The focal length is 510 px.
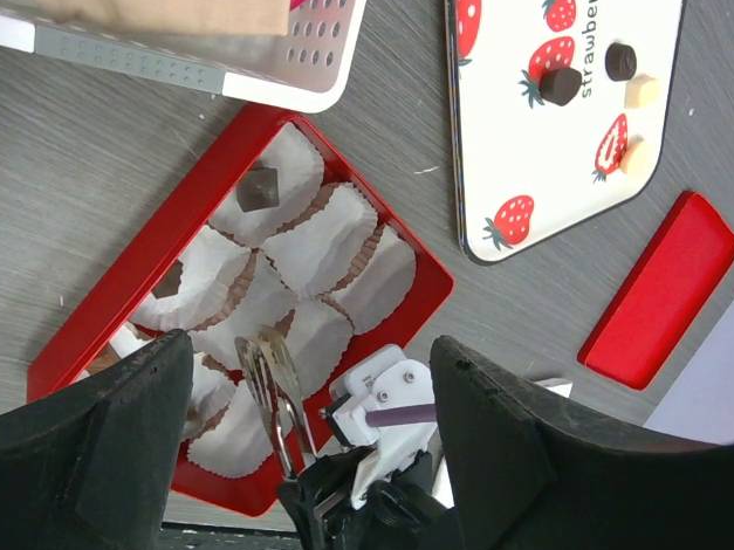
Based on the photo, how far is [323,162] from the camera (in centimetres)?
35.9

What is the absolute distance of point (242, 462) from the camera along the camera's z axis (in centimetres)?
41.2

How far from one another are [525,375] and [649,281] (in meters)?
0.211

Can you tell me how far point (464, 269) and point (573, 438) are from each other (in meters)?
0.427

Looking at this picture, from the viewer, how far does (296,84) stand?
0.281 metres

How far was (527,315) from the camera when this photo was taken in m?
0.577

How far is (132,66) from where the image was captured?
210 mm

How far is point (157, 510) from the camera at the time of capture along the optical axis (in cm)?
11.1

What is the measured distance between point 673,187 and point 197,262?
56.7cm

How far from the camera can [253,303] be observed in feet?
1.211

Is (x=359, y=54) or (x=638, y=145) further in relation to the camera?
(x=638, y=145)

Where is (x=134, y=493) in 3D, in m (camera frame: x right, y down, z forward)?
(-0.047, 0.044, 0.097)

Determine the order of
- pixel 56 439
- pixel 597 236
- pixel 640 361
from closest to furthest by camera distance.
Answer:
pixel 56 439
pixel 597 236
pixel 640 361

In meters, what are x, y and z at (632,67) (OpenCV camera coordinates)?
(0.243, -0.192, 0.489)

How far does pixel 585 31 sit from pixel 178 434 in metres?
0.476

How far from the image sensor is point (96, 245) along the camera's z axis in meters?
0.306

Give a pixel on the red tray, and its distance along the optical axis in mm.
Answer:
(114, 291), 294 mm

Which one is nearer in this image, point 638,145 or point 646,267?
point 638,145
